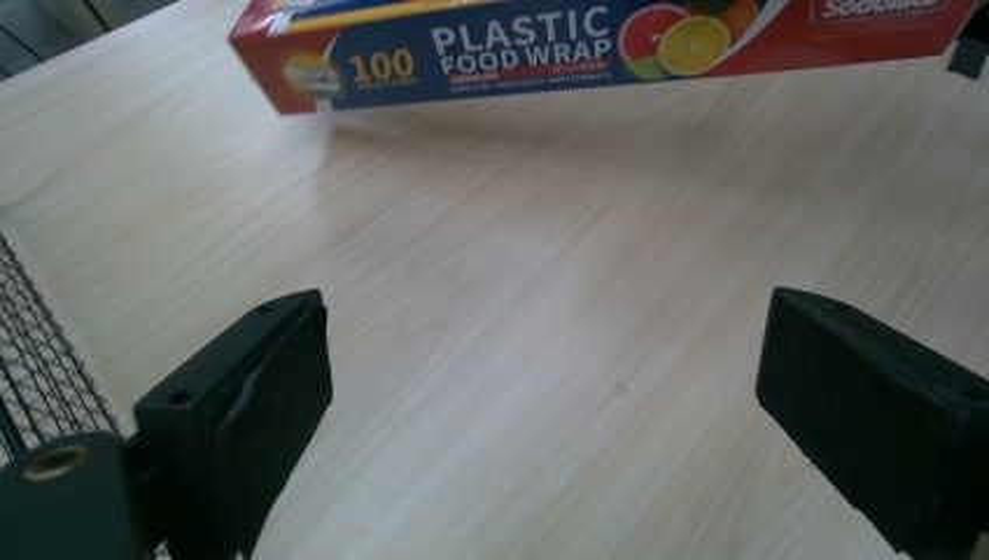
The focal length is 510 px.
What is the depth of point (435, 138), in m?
0.329
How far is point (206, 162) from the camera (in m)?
0.319
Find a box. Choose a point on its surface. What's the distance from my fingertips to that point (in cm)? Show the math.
Where the fingertips would meet: at (537, 313), depth ~ 11.4 cm
Box: at (334, 52), depth ~ 27.0 cm
Forward = object depth - fingertip depth = 27.0 - 11.4 = 15.6 cm
Right of the fingertips ~ -9.5 cm
Down from the fingertips ~ -12.9 cm
Distance = sqrt(forward**2 + right**2 + down**2) = sqrt(15.6**2 + (-9.5)**2 + (-12.9)**2) = 22.4 cm
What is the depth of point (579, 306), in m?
0.272
